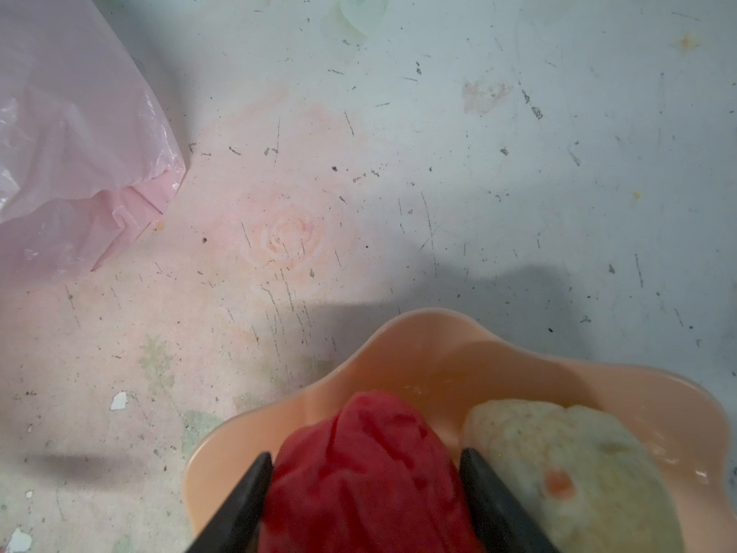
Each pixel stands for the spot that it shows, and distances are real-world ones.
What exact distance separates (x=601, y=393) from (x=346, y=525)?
11.0 centimetres

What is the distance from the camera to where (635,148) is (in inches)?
7.77

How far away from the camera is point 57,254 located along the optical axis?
6.88 inches

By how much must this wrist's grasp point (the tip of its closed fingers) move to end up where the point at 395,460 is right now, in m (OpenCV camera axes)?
(0.009, -0.011, -0.016)

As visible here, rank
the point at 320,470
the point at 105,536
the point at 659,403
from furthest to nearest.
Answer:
1. the point at 105,536
2. the point at 659,403
3. the point at 320,470

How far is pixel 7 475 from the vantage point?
18.5 centimetres

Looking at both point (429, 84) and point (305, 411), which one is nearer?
point (305, 411)

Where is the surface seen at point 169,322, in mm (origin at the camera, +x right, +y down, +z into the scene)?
(-127, 28, 195)

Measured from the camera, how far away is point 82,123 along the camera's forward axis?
154 mm

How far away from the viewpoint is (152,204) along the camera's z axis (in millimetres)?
209

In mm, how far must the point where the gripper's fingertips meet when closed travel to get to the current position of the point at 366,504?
25

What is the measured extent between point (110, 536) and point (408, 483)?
216 mm

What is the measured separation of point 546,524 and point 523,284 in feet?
0.431

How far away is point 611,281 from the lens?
0.184 metres

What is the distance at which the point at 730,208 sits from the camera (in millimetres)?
188

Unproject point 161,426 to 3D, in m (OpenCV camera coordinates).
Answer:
(-0.126, 0.086, 0.184)

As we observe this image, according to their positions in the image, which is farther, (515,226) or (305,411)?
(515,226)

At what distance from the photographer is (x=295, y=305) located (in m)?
0.192

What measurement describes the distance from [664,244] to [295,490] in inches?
9.13

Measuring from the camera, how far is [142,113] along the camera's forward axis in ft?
0.601

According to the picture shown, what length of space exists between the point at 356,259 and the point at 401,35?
150 millimetres

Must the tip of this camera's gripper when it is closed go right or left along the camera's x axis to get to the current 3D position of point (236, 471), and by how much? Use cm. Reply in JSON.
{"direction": "left", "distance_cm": 5.1}

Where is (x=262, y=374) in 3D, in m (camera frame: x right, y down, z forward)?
(-0.064, 0.056, 0.186)

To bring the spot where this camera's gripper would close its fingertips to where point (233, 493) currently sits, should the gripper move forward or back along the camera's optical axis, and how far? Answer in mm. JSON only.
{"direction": "back", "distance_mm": 19}

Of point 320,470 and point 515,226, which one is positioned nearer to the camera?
point 320,470

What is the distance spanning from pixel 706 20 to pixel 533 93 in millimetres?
118

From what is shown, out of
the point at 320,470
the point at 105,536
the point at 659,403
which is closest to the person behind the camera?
the point at 320,470
